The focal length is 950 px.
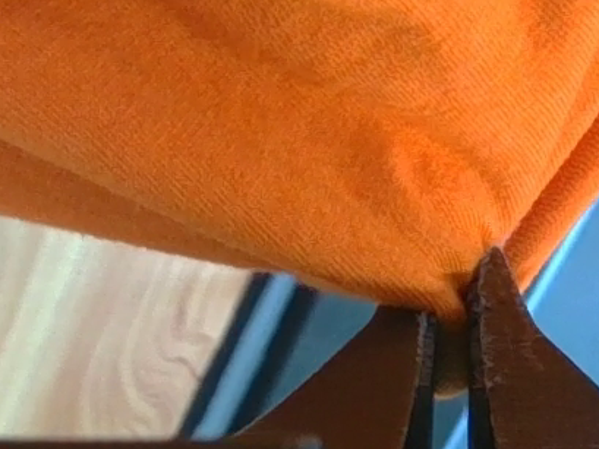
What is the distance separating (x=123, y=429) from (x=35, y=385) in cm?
3.8

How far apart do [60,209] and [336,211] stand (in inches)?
1.26

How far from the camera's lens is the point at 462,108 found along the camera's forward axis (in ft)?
0.369

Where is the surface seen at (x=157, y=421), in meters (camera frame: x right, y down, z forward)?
(-0.037, 0.054, 0.277)

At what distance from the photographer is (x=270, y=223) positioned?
10.7 cm

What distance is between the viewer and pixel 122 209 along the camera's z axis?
0.115m

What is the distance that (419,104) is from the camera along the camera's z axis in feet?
0.366

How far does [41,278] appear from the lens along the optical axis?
0.721 feet

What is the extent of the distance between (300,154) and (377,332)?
2.2 centimetres

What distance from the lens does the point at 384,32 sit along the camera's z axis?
105 millimetres

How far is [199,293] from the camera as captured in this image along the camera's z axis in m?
0.255

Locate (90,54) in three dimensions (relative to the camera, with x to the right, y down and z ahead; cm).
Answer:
(-2.1, -1.8, 10.1)

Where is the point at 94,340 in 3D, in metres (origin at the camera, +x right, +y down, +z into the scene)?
(-0.047, 0.027, 0.242)

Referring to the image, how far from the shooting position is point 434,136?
115 mm

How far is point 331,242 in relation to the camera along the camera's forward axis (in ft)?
0.358

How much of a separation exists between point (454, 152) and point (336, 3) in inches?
1.02
